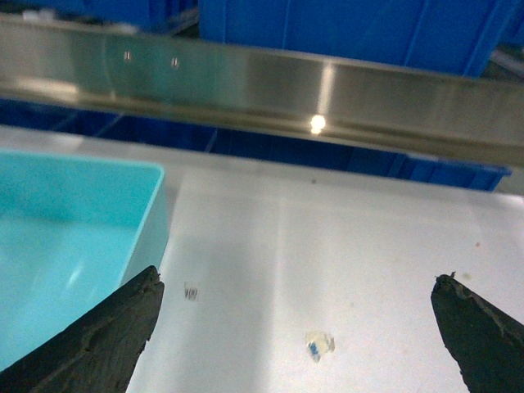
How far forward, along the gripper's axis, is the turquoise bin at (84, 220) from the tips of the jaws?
24.1 cm
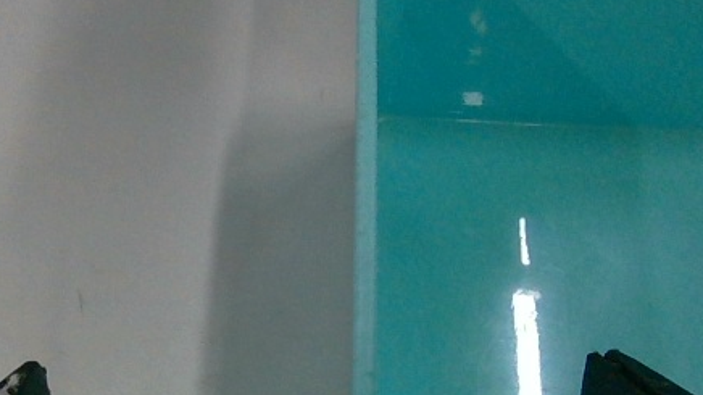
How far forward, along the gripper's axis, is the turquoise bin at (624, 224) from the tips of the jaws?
11.7 cm
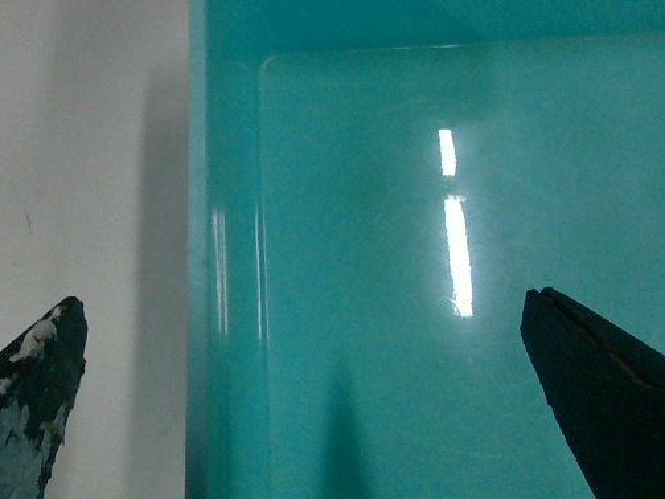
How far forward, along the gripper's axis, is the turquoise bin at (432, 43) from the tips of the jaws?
14.4 cm
